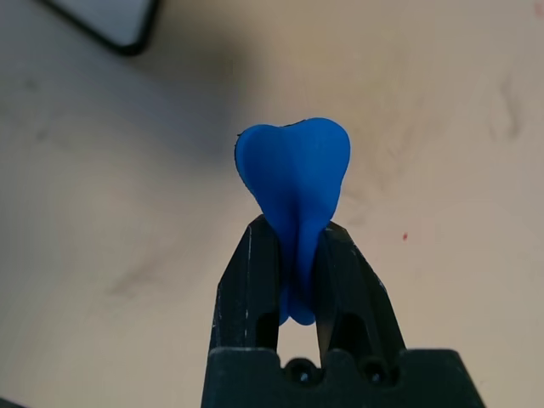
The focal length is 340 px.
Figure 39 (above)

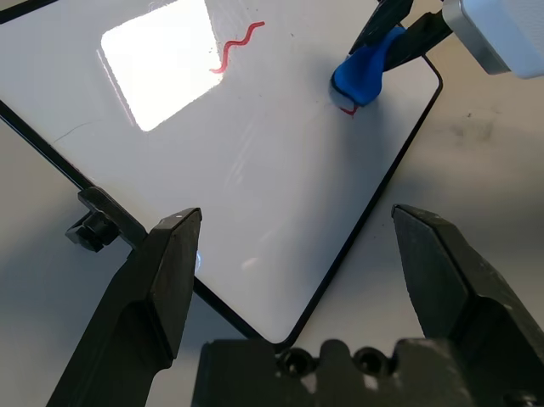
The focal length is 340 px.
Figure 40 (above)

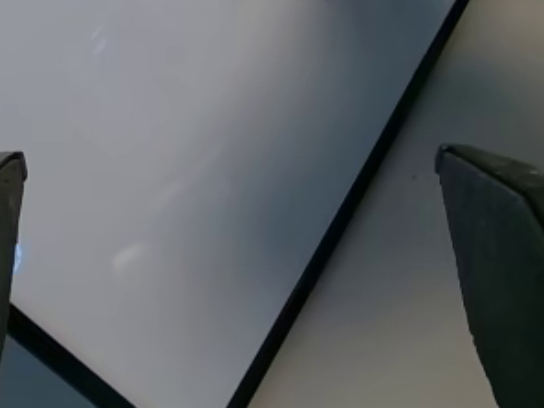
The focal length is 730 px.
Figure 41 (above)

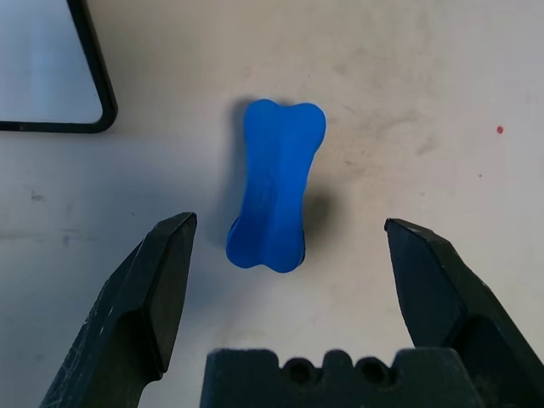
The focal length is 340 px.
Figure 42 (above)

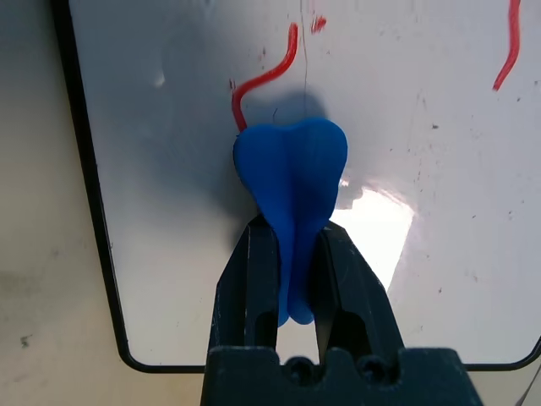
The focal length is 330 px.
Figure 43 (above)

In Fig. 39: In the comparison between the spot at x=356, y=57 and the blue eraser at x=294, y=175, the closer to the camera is the blue eraser at x=294, y=175.
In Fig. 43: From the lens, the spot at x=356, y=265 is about 94 millimeters away.
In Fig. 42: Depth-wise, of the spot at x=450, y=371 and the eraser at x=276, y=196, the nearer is the spot at x=450, y=371.
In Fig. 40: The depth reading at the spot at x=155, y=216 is 82 millimeters.
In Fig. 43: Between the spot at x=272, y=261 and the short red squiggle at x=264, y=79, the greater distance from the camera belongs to the short red squiggle at x=264, y=79.
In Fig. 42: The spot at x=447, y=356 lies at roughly 63 millimeters from the camera.
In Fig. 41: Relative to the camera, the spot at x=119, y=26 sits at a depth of 96 millimeters.
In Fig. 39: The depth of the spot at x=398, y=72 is 168 millimeters.
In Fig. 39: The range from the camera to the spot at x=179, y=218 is 169 millimeters.
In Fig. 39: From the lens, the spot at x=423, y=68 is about 169 millimeters away.
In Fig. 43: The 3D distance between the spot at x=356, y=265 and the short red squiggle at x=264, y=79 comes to 68 millimeters.
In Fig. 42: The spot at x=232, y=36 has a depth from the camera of 147 millimeters.
